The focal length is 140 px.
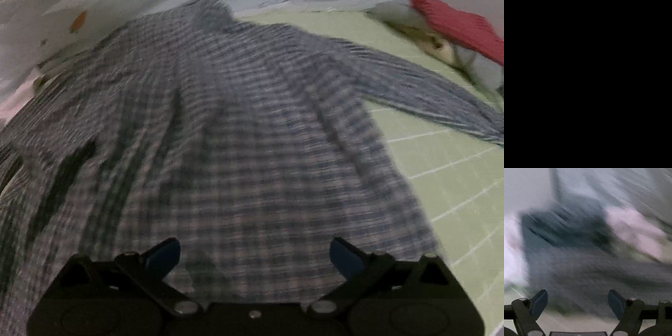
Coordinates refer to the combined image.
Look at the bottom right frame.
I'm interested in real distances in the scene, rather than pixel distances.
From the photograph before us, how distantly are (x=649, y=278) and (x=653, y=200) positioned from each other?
348mm

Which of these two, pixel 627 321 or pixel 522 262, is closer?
pixel 627 321

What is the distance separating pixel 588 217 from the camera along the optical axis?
0.975ft

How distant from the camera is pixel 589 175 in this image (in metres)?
0.56

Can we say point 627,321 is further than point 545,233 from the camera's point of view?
No

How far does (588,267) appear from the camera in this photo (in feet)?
0.87

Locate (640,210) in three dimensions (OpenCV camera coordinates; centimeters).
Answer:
(21.8, -17.0, 55.1)

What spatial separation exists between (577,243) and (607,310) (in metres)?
0.14

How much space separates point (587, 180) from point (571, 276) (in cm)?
47.3

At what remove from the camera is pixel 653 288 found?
0.28m

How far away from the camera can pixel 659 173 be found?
1.356 feet

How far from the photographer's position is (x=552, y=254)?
26.4 centimetres

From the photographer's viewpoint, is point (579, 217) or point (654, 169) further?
point (654, 169)

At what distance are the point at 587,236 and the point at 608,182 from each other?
0.37 m

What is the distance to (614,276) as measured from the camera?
272mm

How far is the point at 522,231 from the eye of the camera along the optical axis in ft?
0.97

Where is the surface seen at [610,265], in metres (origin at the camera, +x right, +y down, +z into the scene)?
(0.044, 0.026, 0.278)

